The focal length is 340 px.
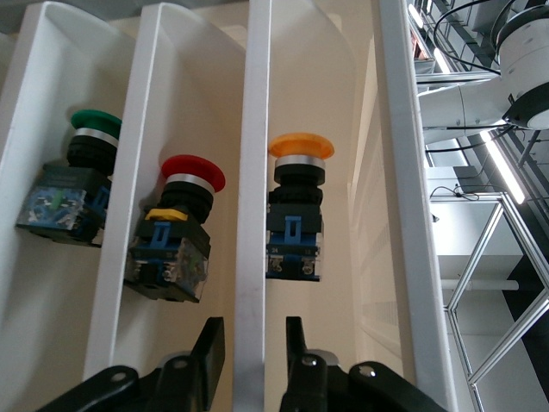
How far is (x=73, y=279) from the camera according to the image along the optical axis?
0.690ft

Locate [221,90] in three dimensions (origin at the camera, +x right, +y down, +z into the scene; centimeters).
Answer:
(-4.0, -8.8, 25.5)

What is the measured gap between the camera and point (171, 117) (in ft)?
0.68

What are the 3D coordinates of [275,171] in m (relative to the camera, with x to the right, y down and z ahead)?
(0.001, -0.020, 0.188)

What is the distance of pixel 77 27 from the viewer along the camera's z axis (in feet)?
0.68

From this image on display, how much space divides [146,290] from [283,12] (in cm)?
16.6

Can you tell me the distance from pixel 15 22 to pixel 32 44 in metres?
0.04

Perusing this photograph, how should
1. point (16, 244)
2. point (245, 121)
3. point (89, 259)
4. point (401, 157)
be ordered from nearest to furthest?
point (401, 157) < point (245, 121) < point (16, 244) < point (89, 259)

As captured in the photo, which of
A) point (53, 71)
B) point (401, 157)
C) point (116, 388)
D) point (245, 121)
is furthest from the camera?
point (53, 71)

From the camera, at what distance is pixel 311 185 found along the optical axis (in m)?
0.18

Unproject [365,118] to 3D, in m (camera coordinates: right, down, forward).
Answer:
(0.067, -0.064, 0.246)

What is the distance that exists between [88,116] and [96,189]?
0.152 feet

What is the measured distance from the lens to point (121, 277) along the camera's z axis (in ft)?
0.50

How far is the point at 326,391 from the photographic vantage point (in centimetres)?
9.5

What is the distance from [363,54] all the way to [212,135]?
128 mm

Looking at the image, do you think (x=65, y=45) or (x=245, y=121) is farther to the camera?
(x=65, y=45)

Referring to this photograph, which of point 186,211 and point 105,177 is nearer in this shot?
point 186,211

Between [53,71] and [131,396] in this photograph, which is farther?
[53,71]

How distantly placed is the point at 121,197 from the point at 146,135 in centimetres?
3.7

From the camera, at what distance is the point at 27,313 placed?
18.0cm

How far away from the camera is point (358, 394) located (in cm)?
10.3

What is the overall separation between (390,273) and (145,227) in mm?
121

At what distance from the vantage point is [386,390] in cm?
9.7
